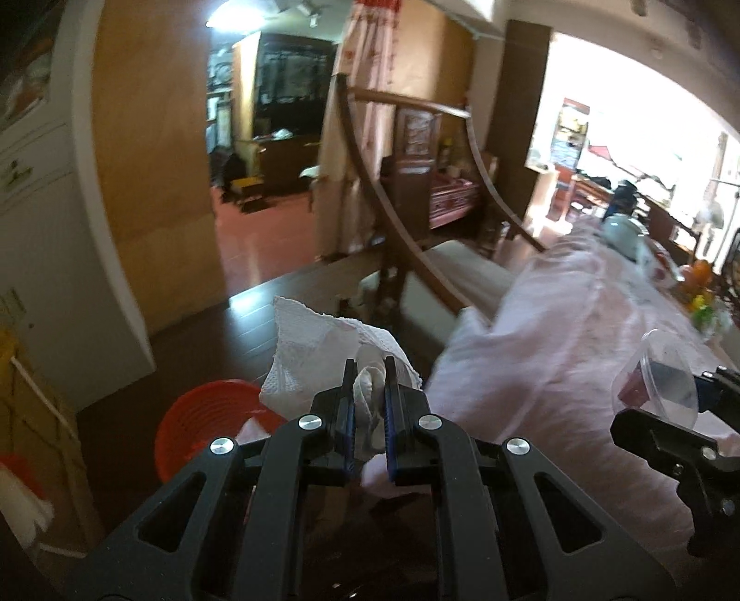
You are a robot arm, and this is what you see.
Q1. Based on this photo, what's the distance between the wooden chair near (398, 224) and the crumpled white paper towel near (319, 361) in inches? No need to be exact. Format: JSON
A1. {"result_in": 18}

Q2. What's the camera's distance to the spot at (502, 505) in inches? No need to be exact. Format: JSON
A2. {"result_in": 2}

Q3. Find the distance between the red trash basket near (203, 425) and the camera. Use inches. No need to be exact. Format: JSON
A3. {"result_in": 14}

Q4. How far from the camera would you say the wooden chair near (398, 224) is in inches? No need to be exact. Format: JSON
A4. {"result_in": 21}

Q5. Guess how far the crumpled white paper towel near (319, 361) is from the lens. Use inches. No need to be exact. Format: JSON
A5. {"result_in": 5}

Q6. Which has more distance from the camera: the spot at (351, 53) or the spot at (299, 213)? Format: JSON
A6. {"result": "spot at (299, 213)"}

